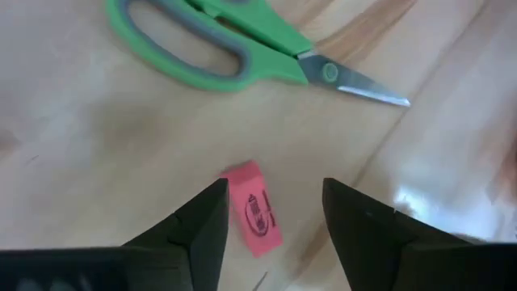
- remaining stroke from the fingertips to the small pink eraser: 0.9 inches.
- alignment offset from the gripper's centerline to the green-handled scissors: Left by 0.8 inches / up by 2.3 inches.
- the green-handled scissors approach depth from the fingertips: 1.7 inches.
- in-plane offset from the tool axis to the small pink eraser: Left by 0.4 inches / down by 1.1 inches.
